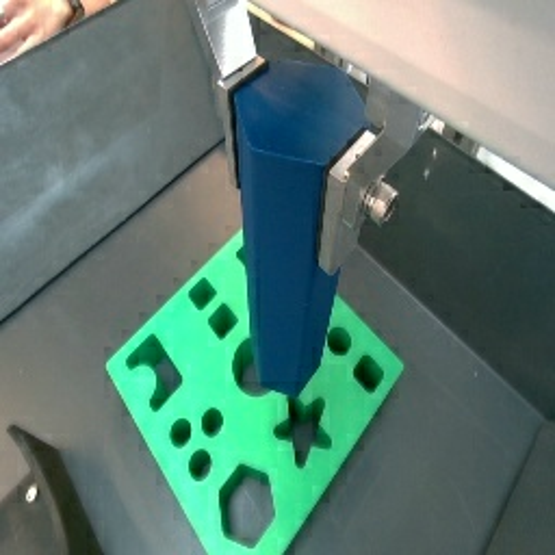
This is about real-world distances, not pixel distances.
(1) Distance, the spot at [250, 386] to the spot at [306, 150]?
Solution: Roughly 30.5 cm in a straight line.
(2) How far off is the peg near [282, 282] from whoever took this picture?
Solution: It's 15.0 cm away.
